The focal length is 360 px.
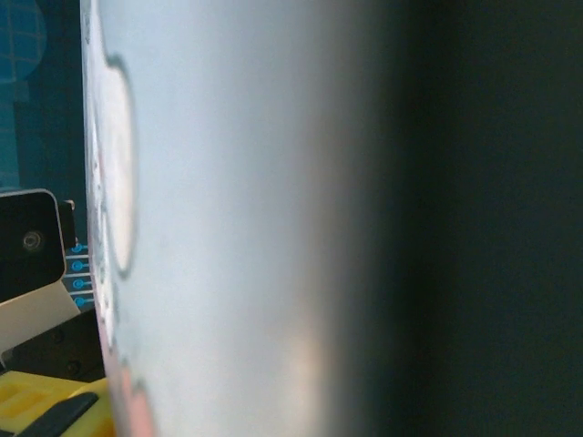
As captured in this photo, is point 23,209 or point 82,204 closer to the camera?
point 23,209

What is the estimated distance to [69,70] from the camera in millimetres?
593

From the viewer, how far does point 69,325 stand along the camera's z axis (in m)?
0.152

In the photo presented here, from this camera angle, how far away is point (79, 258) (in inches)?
26.25

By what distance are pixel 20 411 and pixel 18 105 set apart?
648mm

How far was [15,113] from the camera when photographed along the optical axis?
0.571 metres

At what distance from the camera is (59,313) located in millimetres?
153

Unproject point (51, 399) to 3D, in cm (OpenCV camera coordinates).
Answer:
(-6.7, 4.9, 9.8)

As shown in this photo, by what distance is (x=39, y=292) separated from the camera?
0.151m

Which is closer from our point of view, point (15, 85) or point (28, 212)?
point (28, 212)

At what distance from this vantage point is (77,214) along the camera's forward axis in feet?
2.140

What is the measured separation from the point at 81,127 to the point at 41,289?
0.573 m

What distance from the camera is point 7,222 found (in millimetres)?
136

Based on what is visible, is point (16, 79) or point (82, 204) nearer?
point (16, 79)

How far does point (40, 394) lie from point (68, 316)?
2.40 inches

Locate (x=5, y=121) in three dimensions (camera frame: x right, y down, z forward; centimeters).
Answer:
(-46.2, -16.2, 56.7)

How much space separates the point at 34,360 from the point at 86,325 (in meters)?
0.023
